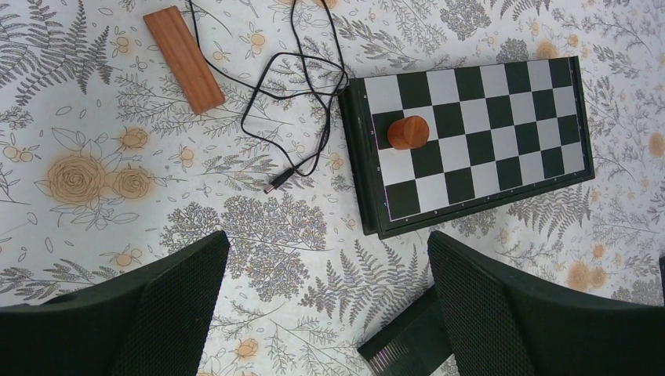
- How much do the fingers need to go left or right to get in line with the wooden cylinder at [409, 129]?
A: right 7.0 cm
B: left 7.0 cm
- A: right 7.0 cm
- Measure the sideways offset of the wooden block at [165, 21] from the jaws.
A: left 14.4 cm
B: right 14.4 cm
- A: left 14.4 cm
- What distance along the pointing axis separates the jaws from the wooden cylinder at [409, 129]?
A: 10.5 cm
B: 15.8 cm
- B: 15.8 cm
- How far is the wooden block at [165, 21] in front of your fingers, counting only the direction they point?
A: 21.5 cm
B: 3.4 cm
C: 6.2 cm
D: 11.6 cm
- A: 21.5 cm
